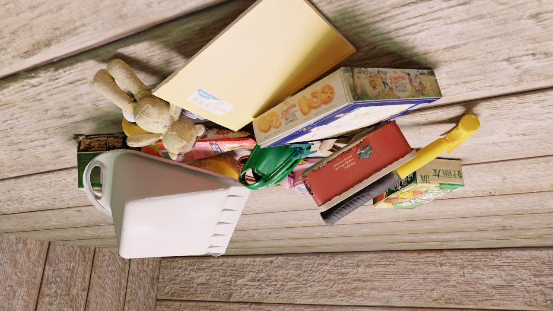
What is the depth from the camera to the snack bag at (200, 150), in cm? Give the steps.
Edge pixels: (148, 153), (249, 133)
True size parallel to the image plane ~ 18.2 cm
Size in pixels = sqrt((249 - 148)**2 + (153 - 133)**2) = 103 px
Focal length ~ 400 px
Depth = focal length * true size / size in pixels = 400 * 18.2 / 103 = 70.7 cm
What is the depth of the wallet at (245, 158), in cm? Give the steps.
Edge pixels: (237, 161), (307, 160)
True size parallel to the image plane ~ 14.3 cm
Size in pixels = sqrt((307 - 237)**2 + (161 - 160)**2) = 70 px
Depth = focal length * true size / size in pixels = 400 * 14.3 / 70 = 81.7 cm
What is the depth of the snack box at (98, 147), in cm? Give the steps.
Edge pixels: (76, 149), (141, 149)
True size parallel to the image plane ~ 12.9 cm
Size in pixels = 141 - 76 = 65 px
Depth = focal length * true size / size in pixels = 400 * 12.9 / 65 = 79.4 cm
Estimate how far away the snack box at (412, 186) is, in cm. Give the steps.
Edge pixels: (374, 206), (461, 167)
True size parallel to the image plane ~ 22.8 cm
Size in pixels = sqrt((461 - 374)**2 + (206 - 167)**2) = 95 px
Depth = focal length * true size / size in pixels = 400 * 22.8 / 95 = 96.0 cm
